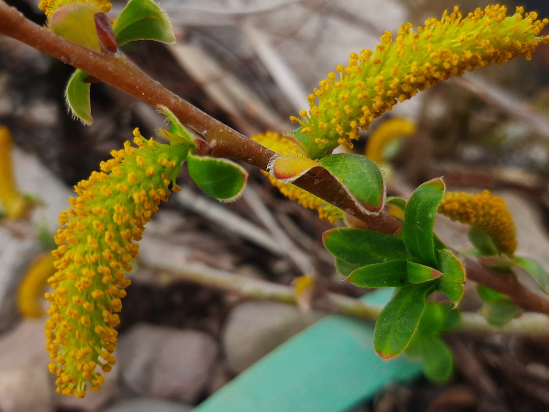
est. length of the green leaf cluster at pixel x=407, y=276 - 3 centimeters
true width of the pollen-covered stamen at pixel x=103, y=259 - 1 centimeter
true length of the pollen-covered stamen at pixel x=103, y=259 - 4 centimeters
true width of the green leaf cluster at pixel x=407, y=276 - 2 centimeters
